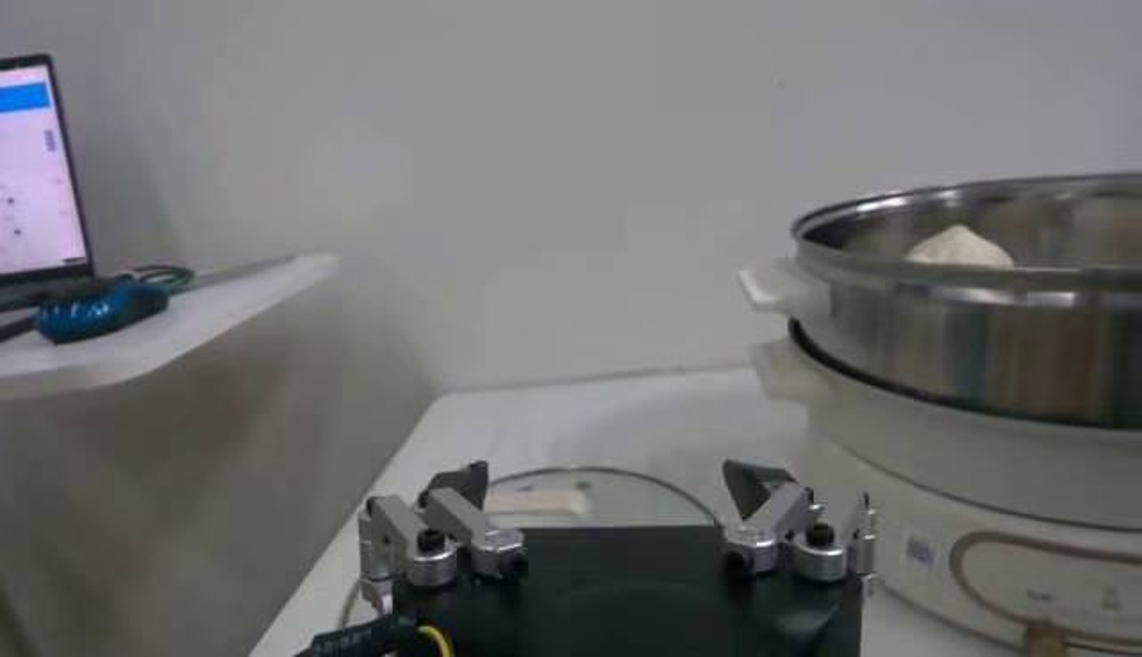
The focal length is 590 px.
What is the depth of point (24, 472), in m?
0.909
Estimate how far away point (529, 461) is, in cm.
59.6
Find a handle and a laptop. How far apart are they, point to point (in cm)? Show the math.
Handle: at (782, 288), depth: about 36.7 cm
Laptop: at (45, 249), depth: about 64.8 cm
Gap in the image plane: about 71.9 cm
Depth gap = 64.8 - 36.7 = 28.1 cm
Straight-line distance = sqrt(gap in the image plane^2 + depth gap^2) = sqrt(71.9^2 + 28.1^2) = 77.2 cm
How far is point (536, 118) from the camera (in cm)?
67.3
